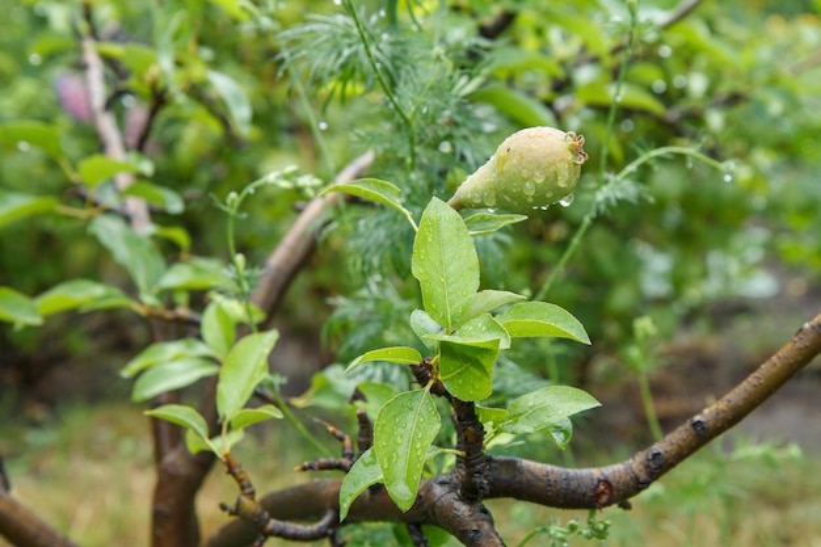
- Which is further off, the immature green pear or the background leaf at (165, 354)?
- It would be the background leaf.
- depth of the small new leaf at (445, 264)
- I'd estimate 449 mm.
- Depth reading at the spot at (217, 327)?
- Close to 646 mm.
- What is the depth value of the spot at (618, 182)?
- About 593 mm.
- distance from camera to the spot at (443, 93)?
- Close to 564 mm.
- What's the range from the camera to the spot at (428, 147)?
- It's 586 mm away.
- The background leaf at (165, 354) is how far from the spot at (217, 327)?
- approx 51 mm
